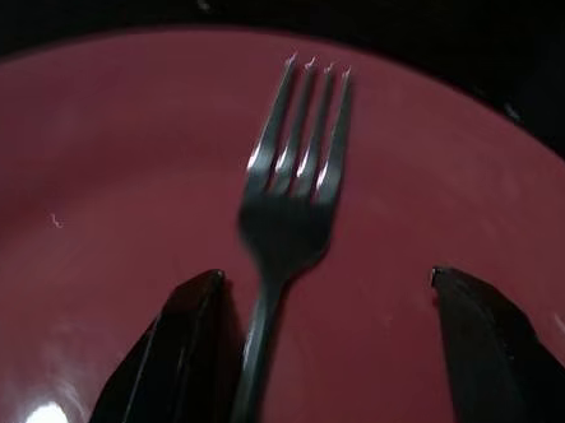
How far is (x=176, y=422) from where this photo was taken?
0.066 m

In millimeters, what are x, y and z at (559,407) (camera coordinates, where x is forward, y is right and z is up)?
(69, 38, -27)

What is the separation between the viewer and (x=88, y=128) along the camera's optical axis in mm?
116

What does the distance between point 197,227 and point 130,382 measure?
0.045 m

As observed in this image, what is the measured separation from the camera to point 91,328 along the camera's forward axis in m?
0.100

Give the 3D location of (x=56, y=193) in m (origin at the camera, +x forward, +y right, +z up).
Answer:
(0.113, -0.049, 0.004)

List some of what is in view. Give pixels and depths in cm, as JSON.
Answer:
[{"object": "fork", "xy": [287, 228], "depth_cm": 11.3}]

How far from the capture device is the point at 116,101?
0.388ft

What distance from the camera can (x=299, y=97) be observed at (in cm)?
12.9

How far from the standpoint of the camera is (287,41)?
0.443 ft

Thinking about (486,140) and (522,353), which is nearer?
(522,353)

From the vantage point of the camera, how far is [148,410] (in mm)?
67

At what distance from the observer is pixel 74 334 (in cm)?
9.9

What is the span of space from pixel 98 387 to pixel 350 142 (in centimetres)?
7.7

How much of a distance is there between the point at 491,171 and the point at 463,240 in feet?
0.067

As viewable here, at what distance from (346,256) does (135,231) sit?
0.046m

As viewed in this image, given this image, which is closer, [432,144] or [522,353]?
[522,353]
